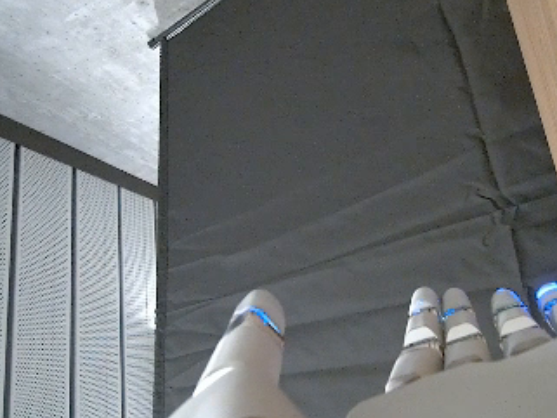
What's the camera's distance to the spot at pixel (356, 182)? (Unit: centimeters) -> 72.8 centimeters
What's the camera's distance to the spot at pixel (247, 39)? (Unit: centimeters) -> 106.1 centimeters
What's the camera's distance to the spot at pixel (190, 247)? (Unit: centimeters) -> 95.8 centimeters
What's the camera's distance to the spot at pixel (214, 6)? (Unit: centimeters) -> 119.7 centimeters
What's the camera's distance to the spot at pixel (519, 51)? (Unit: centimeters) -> 59.1 centimeters
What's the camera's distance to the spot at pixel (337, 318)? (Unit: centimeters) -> 68.4 centimeters
